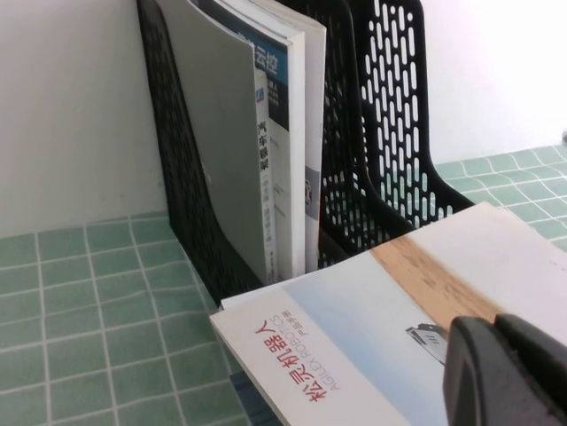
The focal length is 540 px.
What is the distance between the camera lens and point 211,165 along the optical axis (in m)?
0.432

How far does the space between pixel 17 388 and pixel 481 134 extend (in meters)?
0.662

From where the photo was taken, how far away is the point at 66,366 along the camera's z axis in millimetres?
451

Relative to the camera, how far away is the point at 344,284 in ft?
1.241

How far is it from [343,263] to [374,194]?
161 millimetres

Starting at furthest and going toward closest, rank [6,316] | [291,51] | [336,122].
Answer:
[336,122]
[6,316]
[291,51]

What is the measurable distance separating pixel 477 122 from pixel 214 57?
52.9 cm

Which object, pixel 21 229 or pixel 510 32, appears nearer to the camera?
pixel 21 229

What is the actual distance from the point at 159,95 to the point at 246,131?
20.0cm

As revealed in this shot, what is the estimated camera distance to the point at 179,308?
51.5 centimetres

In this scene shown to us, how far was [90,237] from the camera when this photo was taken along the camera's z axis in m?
0.587

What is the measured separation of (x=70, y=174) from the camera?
1.852 feet

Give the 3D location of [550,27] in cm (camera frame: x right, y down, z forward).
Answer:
(34.8, -25.2, 71.4)

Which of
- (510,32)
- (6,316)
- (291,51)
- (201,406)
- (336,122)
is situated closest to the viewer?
(291,51)

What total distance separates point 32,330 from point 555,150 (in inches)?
30.87

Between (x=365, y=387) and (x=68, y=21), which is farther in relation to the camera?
(x=68, y=21)

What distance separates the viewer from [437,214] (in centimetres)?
57.0

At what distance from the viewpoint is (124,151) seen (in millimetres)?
575

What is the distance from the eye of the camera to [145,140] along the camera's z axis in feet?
1.895

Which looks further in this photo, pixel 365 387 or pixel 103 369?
pixel 103 369

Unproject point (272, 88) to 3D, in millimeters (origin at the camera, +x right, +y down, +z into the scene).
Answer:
(-8, -77, 320)

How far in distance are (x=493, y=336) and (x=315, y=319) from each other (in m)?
0.254

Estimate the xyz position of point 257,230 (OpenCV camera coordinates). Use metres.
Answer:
(-0.021, 0.008, 0.386)
